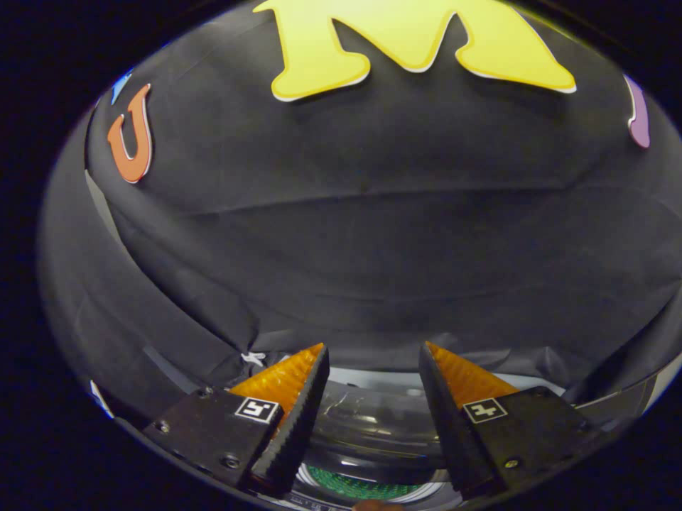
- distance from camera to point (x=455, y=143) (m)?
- It's roughly 0.214 meters from the lens.
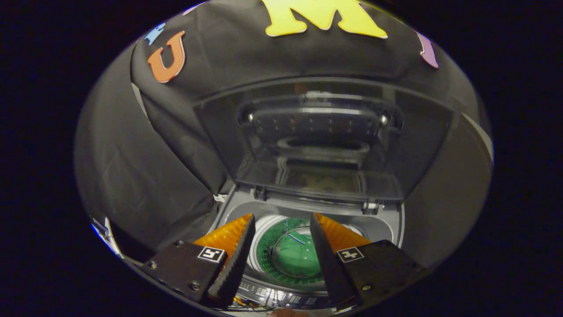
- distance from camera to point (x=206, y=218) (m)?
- It's roughly 0.930 meters from the lens.
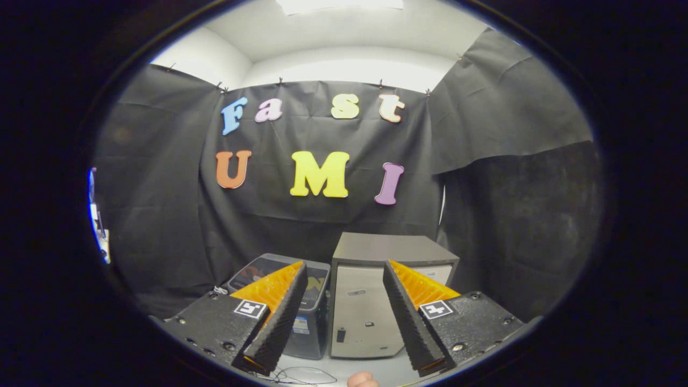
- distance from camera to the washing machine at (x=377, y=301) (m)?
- It's roughly 0.441 meters from the lens.
